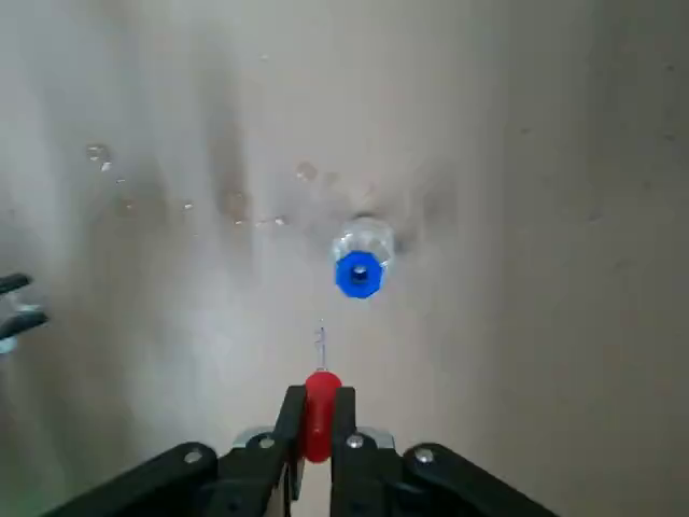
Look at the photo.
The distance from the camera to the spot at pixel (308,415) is 0.148 meters.
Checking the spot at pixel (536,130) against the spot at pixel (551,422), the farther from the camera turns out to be the spot at pixel (551,422).
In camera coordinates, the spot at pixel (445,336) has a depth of 0.426 meters.
